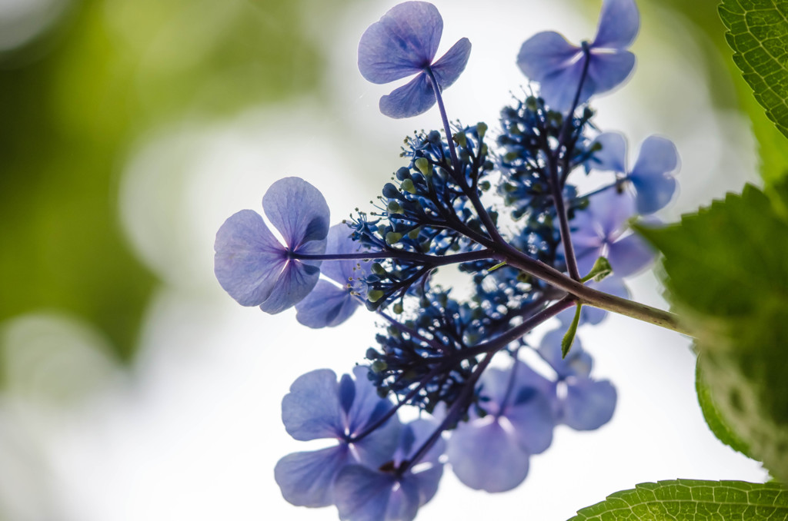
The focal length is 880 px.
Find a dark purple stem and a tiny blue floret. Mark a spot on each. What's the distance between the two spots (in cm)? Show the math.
Dark purple stem: at (558, 184), depth ≈ 19.4 cm
Tiny blue floret: at (332, 422), depth ≈ 18.9 cm
Difference in the image plane ≈ 7.1 cm
Depth difference = 19.4 − 18.9 = 0.5 cm
Straight-line distance = √(difference in the image plane² + depth difference²) = √(7.1² + 0.5²) = 7.1 cm
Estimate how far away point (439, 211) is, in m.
0.172
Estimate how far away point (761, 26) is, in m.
0.169
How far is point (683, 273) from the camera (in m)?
0.121
